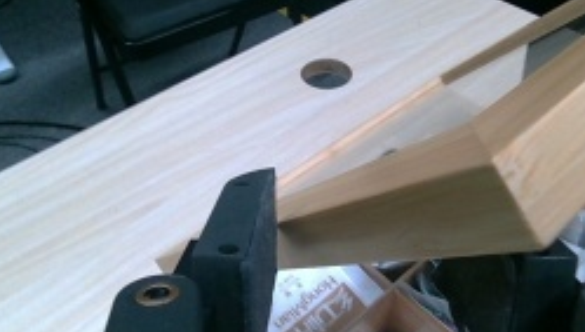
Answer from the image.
Input: Depth reading at the surface at x=257, y=34 in inches? Digits only.
Output: 68
Input: depth from camera for the surface at x=22, y=248
I need it in inches. Digits only.
Output: 14
Input: Looking at this photo, is the surface at x=106, y=253 or the surface at x=156, y=78 farther from where the picture was taken?
Output: surface at x=156, y=78
Input: I want to know how far the surface at x=193, y=163 is from the camera. I need it in inches. Digits only.
Output: 16
